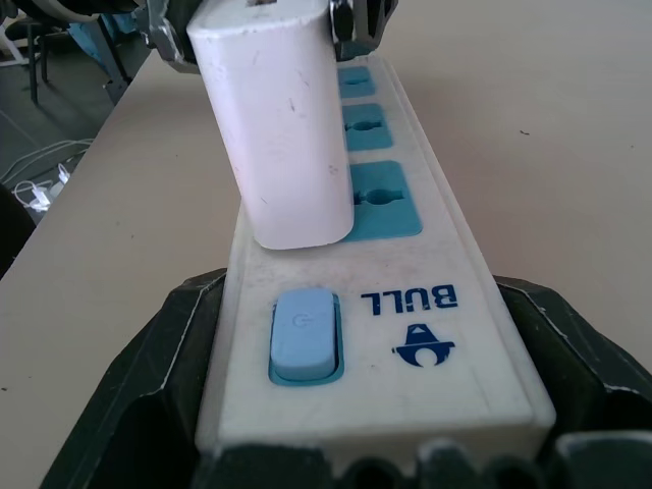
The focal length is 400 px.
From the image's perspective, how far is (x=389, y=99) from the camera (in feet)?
0.459

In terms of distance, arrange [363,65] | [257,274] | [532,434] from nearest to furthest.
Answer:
1. [532,434]
2. [257,274]
3. [363,65]

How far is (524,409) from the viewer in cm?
6.0

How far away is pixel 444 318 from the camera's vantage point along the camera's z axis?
0.236 ft

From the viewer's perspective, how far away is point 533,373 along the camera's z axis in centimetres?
6.5

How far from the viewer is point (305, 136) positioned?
0.236 feet

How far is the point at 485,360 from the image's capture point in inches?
2.59

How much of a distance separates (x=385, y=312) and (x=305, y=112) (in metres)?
0.039

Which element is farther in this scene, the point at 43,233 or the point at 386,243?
the point at 43,233

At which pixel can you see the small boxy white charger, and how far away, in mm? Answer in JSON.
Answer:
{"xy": [274, 122], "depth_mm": 71}

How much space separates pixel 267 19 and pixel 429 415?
0.218 ft

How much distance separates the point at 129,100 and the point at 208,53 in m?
0.237

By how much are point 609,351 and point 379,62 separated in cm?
14.3

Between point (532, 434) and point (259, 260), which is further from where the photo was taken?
point (259, 260)

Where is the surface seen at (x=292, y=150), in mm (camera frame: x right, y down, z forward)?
(-5, -17, 73)

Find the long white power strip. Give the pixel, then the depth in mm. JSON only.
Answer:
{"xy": [367, 296], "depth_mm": 78}

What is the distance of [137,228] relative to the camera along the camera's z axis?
0.546 ft

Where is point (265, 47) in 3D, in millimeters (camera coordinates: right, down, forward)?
(-9, -32, 64)

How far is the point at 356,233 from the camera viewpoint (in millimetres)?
90
